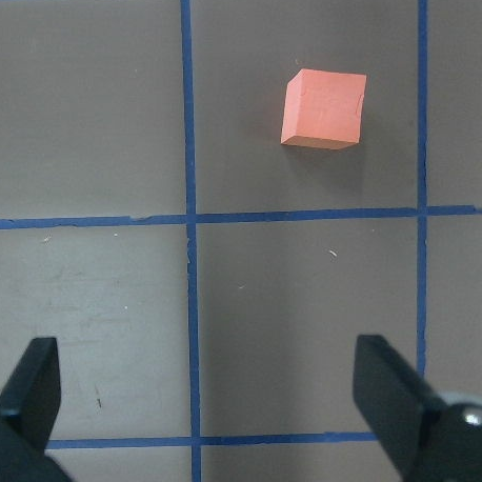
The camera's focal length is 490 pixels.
Q1. To aim at the orange block, where should the TCP go, across and up or down? A rough figure will do. Don't use digits.
A1. Twelve centimetres to the right, nine centimetres up

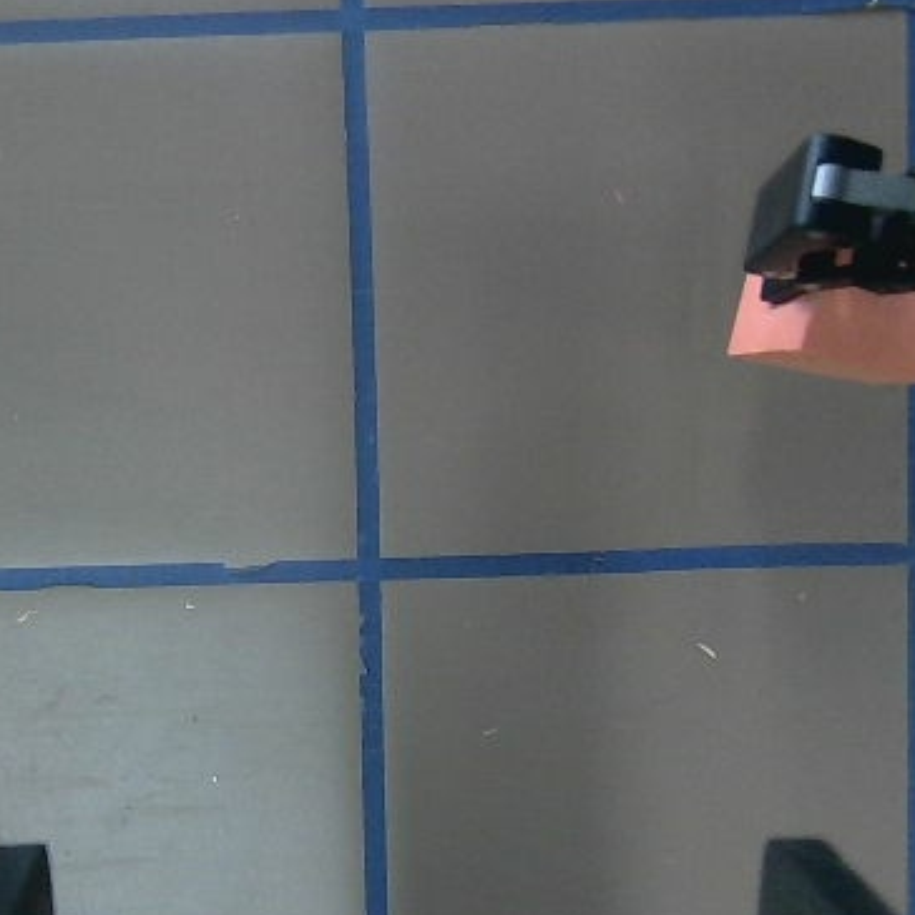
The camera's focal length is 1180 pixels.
Q2. To aim at the orange block, where should the TCP go, across and up or down? A rough figure will do. Don't use digits.
A2. Sixteen centimetres to the right, seven centimetres up

